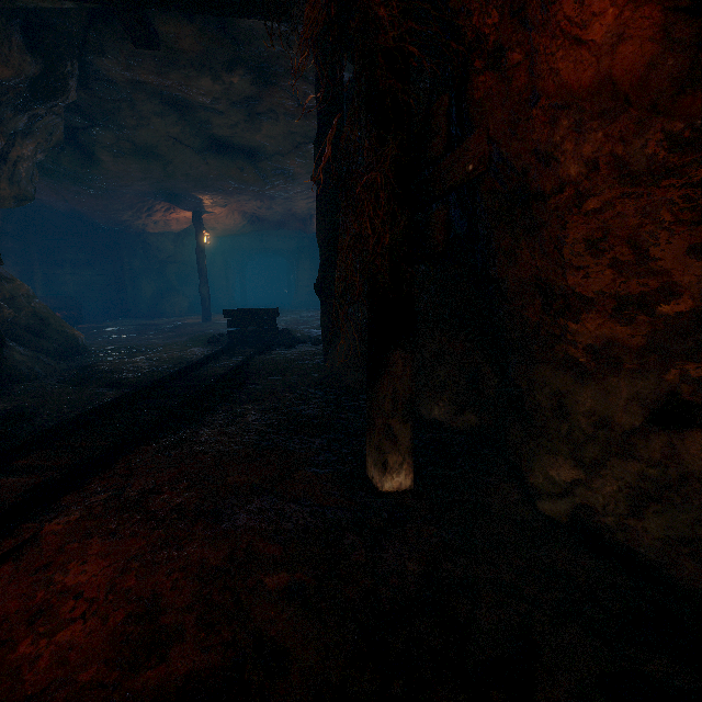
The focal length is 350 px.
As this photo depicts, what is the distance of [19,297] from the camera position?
22.4 feet

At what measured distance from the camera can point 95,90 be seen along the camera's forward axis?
263 inches

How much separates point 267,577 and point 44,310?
27.2 ft

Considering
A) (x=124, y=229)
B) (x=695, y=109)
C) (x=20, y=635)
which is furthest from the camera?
(x=124, y=229)

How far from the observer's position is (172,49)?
5.42 metres

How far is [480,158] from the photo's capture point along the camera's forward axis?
1.36 metres

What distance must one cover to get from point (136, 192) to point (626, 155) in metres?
15.0

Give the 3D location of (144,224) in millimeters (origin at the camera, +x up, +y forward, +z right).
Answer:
(5826, 16141, -9508)

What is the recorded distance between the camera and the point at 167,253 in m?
20.1

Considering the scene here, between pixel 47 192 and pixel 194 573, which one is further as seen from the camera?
pixel 47 192

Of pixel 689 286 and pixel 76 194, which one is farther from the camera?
pixel 76 194

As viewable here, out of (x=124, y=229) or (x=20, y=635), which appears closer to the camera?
(x=20, y=635)

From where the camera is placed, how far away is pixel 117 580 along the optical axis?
55.1 inches

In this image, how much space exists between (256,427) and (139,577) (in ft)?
5.31

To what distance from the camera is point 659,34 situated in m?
0.98

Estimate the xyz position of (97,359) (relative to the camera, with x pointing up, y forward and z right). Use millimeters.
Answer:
(-149, 6352, -4595)

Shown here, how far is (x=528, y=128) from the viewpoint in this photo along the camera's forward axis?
1.49 meters

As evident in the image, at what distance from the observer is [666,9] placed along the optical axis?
0.95m

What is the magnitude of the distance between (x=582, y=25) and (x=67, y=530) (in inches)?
113

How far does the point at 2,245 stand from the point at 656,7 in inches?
881

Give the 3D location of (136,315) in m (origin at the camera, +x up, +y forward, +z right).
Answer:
(1.92, 18.88, -11.53)

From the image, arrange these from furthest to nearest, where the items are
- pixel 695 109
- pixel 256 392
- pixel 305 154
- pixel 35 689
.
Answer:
pixel 305 154 > pixel 256 392 > pixel 35 689 > pixel 695 109

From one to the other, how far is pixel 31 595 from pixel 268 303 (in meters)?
35.0
